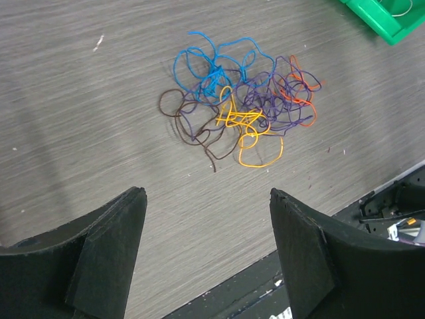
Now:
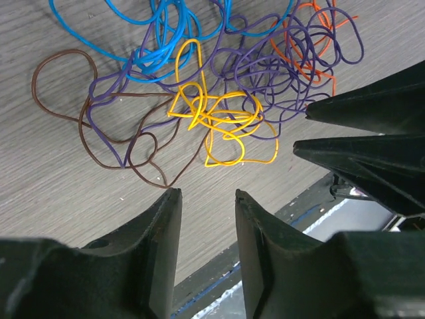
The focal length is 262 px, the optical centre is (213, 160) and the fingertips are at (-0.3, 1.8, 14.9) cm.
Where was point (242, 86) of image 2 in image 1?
[255, 106]
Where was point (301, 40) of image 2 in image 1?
[284, 85]
